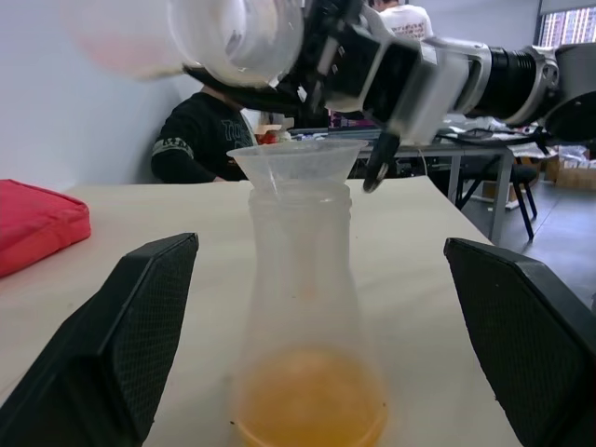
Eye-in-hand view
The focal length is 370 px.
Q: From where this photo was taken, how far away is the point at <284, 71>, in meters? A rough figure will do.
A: About 0.21 meters.
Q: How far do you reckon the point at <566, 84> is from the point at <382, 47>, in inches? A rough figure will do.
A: About 7 inches.
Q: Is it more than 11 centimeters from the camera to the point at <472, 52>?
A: Yes.
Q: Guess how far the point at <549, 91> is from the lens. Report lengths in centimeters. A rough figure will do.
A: About 28 centimeters.
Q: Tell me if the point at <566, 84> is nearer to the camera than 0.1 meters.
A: No.
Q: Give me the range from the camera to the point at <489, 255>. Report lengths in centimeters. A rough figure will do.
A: About 8 centimeters.
